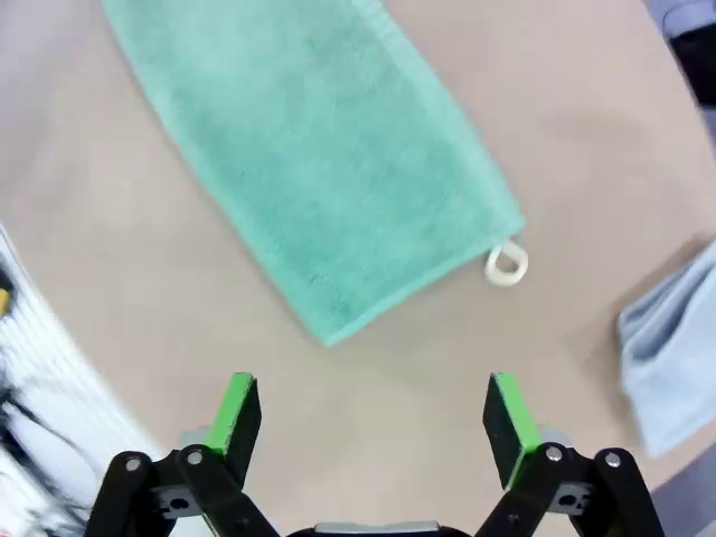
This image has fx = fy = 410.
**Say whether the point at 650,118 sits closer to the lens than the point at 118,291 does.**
yes

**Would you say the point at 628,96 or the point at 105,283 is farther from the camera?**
the point at 105,283

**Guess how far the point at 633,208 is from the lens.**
26.3 cm

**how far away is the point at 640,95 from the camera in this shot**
23.8 cm

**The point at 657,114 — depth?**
24.0 cm

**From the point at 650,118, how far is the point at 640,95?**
1.9 cm

